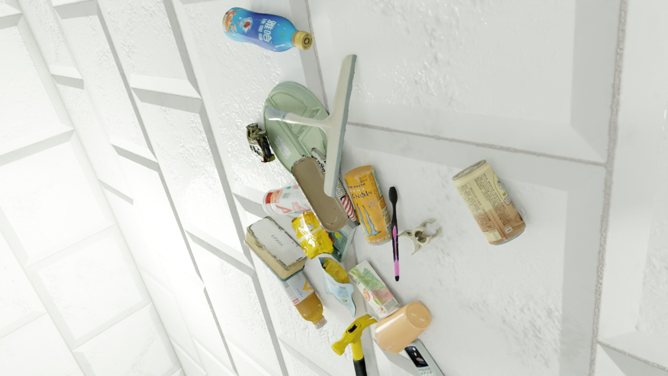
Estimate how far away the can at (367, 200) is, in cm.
90.5
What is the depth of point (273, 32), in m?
0.861
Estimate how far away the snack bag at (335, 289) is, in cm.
112.9
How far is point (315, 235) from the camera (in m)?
1.080
